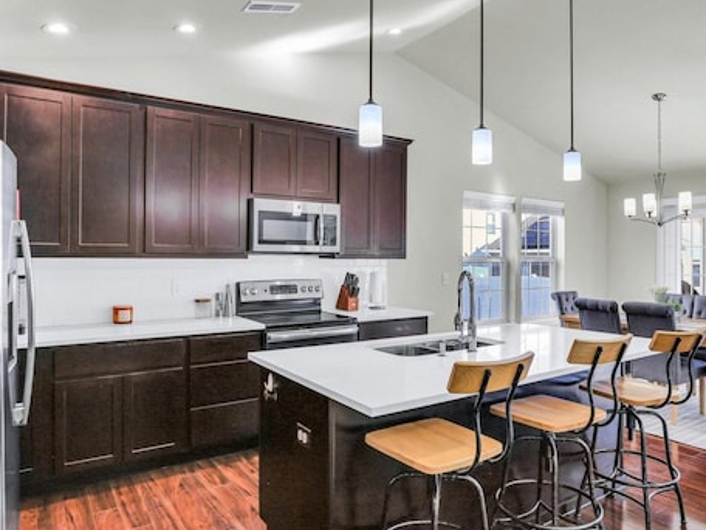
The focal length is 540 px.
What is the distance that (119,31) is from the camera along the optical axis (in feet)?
10.7

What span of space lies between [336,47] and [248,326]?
2.41 m

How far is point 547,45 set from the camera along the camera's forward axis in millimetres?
4468

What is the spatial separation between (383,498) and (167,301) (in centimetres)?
250

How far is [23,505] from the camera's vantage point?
3057 millimetres

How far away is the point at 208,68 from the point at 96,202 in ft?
4.50

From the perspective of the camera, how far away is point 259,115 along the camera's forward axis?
4.10 m

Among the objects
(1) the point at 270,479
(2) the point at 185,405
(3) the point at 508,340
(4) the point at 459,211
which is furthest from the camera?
(4) the point at 459,211

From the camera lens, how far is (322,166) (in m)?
4.47

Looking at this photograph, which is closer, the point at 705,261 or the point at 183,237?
the point at 183,237

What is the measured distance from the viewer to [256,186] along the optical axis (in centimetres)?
412

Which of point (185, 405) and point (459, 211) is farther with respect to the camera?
point (459, 211)

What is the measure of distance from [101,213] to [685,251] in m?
6.37

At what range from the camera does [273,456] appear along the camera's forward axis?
241 cm

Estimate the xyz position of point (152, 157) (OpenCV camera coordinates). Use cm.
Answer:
(-133, -72, 370)

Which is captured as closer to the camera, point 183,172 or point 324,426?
point 324,426

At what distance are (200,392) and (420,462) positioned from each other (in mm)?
2123

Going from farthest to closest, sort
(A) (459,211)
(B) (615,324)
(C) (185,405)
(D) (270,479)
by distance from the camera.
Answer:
1. (A) (459,211)
2. (B) (615,324)
3. (C) (185,405)
4. (D) (270,479)

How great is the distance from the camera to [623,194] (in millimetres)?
7000

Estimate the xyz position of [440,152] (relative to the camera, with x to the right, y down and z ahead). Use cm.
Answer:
(89, -114, 548)

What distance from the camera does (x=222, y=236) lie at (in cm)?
400

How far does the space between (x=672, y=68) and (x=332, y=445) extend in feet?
13.7

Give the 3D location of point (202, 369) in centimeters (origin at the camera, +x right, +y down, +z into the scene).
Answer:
(-96, 67, 355)
